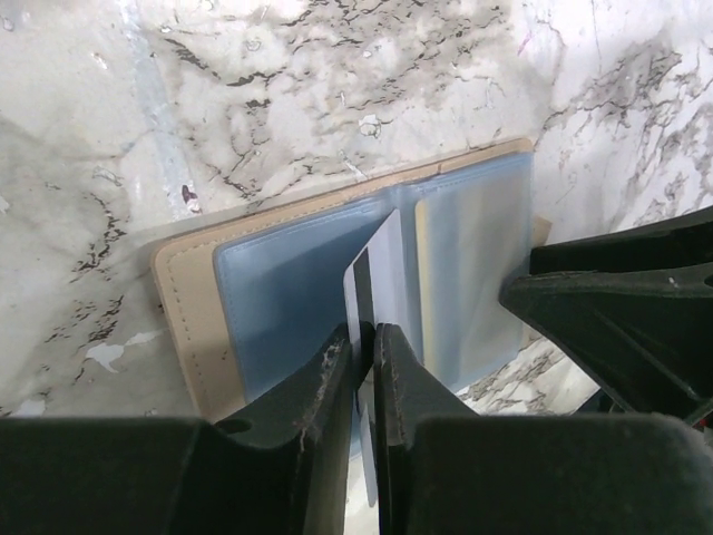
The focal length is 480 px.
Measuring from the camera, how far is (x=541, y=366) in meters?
0.27

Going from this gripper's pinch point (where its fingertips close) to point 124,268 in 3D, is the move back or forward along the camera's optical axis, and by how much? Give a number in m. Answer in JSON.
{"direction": "back", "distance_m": 0.023}

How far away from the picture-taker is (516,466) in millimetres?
31

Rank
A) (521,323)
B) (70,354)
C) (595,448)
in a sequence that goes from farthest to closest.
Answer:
(521,323) > (70,354) > (595,448)

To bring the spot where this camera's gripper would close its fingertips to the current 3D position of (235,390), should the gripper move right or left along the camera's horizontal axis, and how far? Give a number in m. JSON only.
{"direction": "left", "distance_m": 0.041}

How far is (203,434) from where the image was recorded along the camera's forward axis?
3.4 cm

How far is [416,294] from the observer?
0.577 feet

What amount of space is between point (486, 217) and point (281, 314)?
0.288ft

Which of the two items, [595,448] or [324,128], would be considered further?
[324,128]

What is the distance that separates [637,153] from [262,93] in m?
0.23

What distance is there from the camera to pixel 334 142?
15.1 cm

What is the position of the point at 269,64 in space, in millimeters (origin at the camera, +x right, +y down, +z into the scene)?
(-23, -55, 133)

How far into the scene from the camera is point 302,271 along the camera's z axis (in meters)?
0.15

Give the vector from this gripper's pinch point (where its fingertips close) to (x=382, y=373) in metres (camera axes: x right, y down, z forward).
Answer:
(0.002, 0.002, -0.046)

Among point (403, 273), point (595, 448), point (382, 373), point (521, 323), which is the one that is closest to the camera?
point (595, 448)

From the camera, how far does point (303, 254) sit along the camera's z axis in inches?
5.90

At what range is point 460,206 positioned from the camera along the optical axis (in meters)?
0.18

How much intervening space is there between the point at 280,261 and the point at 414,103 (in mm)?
72

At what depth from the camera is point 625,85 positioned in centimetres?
24.1

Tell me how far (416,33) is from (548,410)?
0.23 m

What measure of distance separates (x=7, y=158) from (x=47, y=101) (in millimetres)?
15

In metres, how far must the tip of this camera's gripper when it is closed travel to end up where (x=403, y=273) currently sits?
0.03

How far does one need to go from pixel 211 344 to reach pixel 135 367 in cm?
2.0

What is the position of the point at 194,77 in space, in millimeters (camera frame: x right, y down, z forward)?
(-40, -47, 123)

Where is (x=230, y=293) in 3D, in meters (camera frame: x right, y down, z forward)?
(-0.036, 0.007, 0.140)

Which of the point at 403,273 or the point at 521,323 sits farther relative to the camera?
the point at 521,323

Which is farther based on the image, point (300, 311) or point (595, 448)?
point (300, 311)
